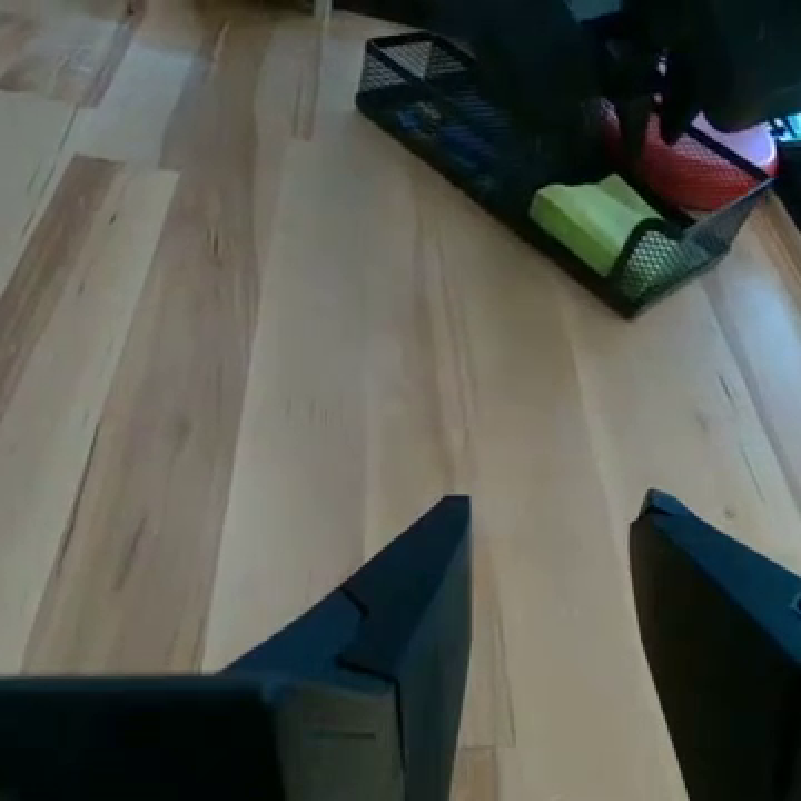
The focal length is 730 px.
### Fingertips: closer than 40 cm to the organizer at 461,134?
Yes

